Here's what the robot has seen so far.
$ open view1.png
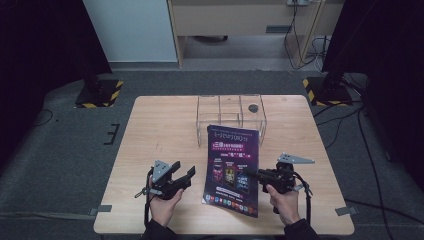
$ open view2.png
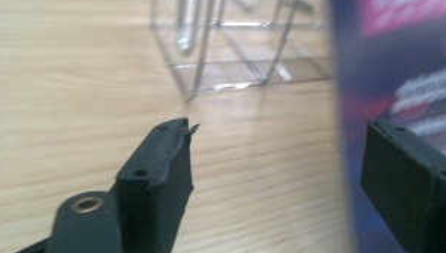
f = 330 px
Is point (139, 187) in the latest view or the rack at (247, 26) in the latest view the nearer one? point (139, 187) in the latest view
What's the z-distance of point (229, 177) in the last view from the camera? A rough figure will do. 0.22 m
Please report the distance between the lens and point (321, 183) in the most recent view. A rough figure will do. 0.23 m
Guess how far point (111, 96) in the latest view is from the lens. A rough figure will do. 0.25 m
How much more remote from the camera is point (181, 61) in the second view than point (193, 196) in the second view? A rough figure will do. 0.10 m
